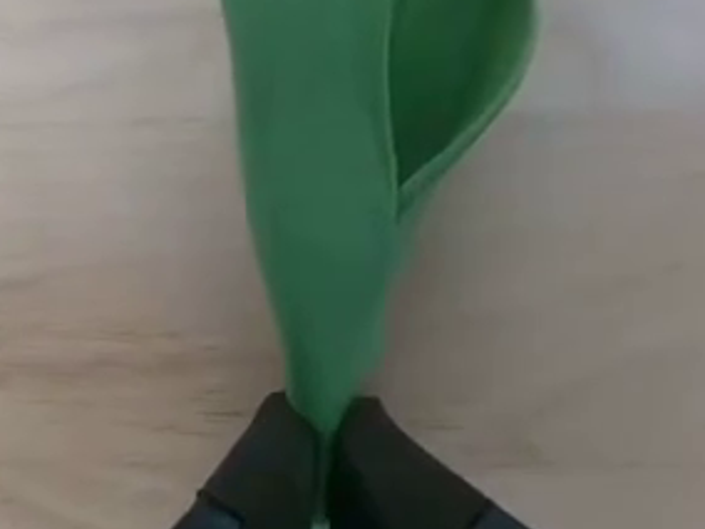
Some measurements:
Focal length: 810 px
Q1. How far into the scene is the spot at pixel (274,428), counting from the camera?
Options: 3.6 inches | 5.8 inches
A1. 3.6 inches

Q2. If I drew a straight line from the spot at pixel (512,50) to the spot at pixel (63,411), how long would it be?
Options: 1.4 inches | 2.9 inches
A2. 2.9 inches

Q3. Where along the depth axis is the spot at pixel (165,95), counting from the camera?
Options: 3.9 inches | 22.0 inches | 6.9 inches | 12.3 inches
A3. 3.9 inches

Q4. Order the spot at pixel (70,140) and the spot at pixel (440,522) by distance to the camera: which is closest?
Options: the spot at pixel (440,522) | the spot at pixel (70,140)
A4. the spot at pixel (440,522)

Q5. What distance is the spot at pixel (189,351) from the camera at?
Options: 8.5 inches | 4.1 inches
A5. 4.1 inches

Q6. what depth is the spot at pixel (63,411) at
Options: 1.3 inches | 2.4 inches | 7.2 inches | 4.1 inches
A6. 4.1 inches

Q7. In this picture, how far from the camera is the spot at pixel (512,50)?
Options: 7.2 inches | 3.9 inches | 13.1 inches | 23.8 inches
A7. 3.9 inches

